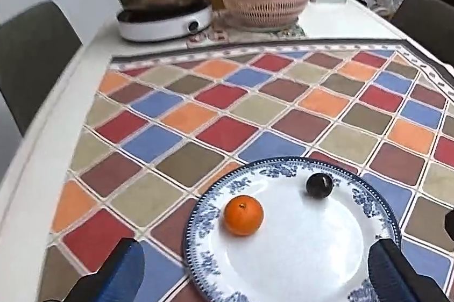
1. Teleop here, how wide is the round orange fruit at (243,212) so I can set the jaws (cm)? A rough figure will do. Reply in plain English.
Approximately 4 cm.
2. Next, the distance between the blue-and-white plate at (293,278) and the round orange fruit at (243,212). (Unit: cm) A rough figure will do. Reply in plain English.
My estimate is 8 cm.
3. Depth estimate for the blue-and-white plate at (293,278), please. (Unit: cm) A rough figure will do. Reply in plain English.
Estimated at 30 cm.
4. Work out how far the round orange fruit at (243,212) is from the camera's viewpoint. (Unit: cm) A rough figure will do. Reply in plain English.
Around 32 cm.
